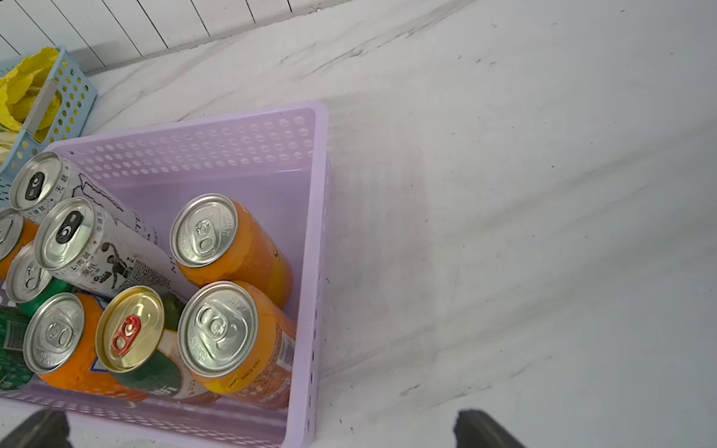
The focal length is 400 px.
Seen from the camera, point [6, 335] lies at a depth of 26.4 cm.
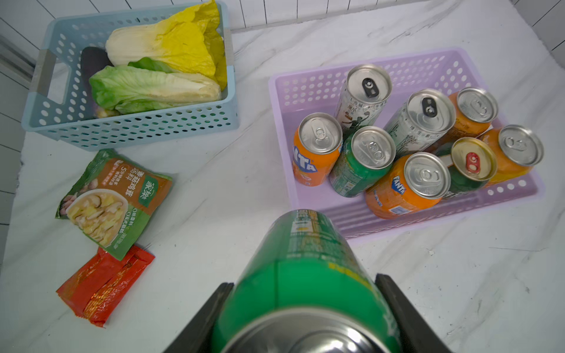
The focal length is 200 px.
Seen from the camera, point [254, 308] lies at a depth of 5.6 cm.
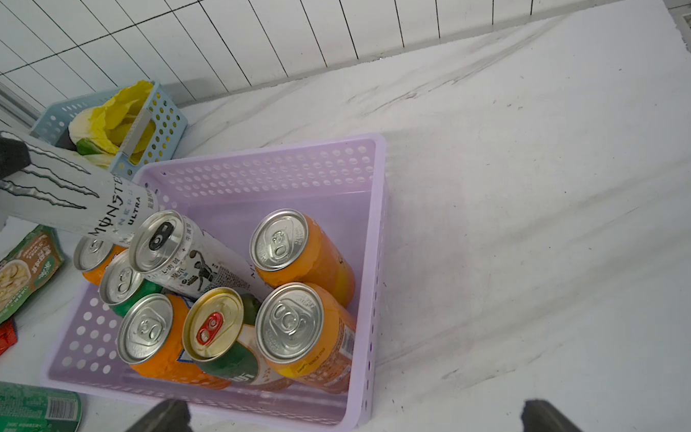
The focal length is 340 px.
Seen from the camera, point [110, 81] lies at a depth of 67.4 cm.
